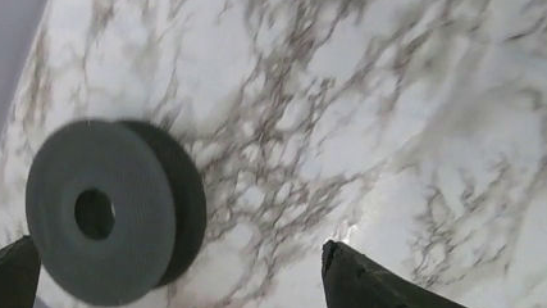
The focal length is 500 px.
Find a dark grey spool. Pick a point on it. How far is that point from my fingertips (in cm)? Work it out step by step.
Where the fingertips would meet: pixel (179, 251), depth ≈ 14.9 cm
Dark grey spool: pixel (115, 211), depth ≈ 51.1 cm
Forward = object depth − fingertip depth = 51.1 − 14.9 = 36.2 cm
Right of the fingertips ≈ -8.0 cm
Down from the fingertips ≈ 0.4 cm
Total distance = √(forward² + right² + down²) = √(36.2² + (-8.0)² + 0.4²) = 37.1 cm
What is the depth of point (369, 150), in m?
0.449
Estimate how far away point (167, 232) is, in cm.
48.4
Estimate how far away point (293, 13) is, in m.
0.468
